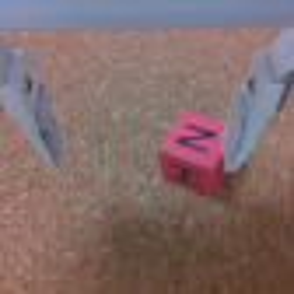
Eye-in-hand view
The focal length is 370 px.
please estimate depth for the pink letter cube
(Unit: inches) 8.3in, roughly.
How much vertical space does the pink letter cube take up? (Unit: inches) It stands 1.4in high.
